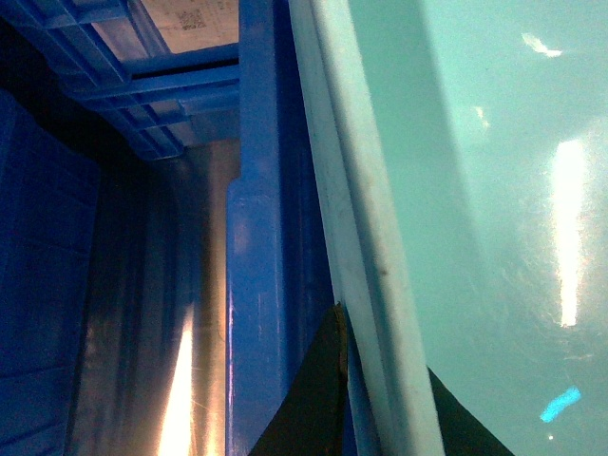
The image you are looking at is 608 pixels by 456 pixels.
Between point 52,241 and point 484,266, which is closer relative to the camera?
point 484,266

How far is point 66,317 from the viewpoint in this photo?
1.454 feet

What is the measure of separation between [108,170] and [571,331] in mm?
536

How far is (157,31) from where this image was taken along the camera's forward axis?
12.74 inches

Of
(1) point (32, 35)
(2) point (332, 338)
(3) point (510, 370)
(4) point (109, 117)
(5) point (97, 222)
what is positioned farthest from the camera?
(5) point (97, 222)

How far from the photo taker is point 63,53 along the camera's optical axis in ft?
1.073

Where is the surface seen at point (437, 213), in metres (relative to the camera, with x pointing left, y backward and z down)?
(-0.046, -0.139, -0.009)

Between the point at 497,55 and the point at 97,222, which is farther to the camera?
the point at 97,222

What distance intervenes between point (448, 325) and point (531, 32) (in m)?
0.115

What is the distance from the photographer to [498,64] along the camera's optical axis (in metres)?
0.148

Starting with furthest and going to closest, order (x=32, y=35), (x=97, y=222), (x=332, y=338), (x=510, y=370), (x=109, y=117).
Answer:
(x=97, y=222)
(x=109, y=117)
(x=32, y=35)
(x=510, y=370)
(x=332, y=338)

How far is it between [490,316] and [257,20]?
0.160 m

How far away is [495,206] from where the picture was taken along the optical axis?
14.4 centimetres

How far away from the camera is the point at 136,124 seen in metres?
0.432

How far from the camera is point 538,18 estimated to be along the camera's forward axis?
14.4 cm

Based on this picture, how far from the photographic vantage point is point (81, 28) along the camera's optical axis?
0.988ft

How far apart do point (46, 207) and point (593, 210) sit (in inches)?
17.86

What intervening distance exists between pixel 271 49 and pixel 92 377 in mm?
436

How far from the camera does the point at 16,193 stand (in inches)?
13.87

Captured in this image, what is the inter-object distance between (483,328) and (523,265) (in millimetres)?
28

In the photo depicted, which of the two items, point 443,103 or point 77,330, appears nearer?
point 443,103

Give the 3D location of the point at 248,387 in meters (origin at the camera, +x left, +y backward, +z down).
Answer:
(0.022, -0.134, 0.052)

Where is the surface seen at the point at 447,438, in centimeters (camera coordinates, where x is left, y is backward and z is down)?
(-2.2, -6.1, 3.2)
